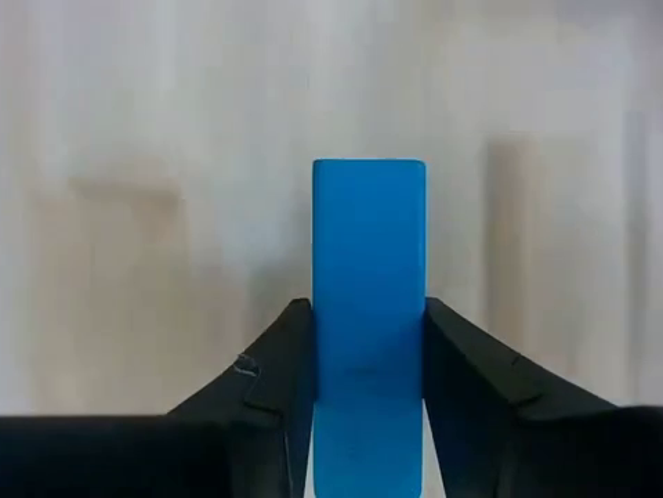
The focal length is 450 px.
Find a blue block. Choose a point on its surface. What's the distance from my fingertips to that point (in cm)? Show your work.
Where the fingertips would meet: at (373, 321), depth ≈ 10.9 cm
Blue block: at (366, 263), depth ≈ 9.1 cm
Forward = object depth − fingertip depth = 9.1 − 10.9 = -1.8 cm
Right of the fingertips ≈ -0.3 cm
Down from the fingertips ≈ -1.5 cm
Distance = √(forward² + right² + down²) = √((-1.8)² + (-0.3)² + (-1.5)²) = 2.4 cm
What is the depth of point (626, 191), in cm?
13.5
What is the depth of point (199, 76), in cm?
13.3
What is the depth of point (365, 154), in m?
0.134
